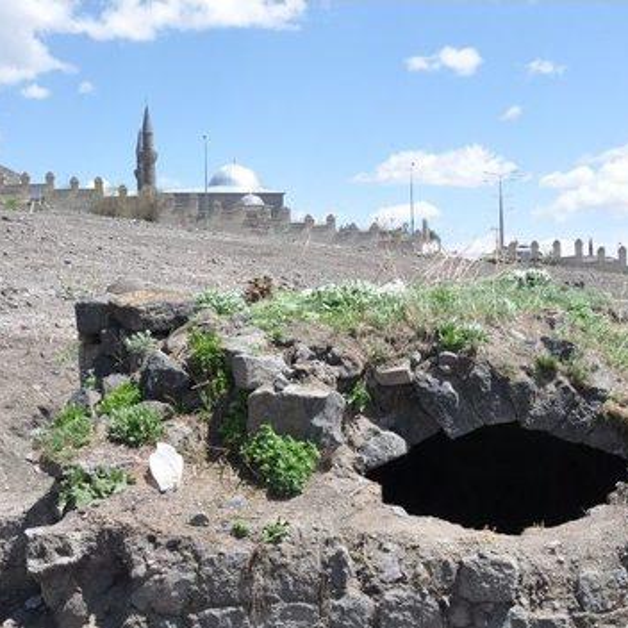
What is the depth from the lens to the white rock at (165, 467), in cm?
739.8
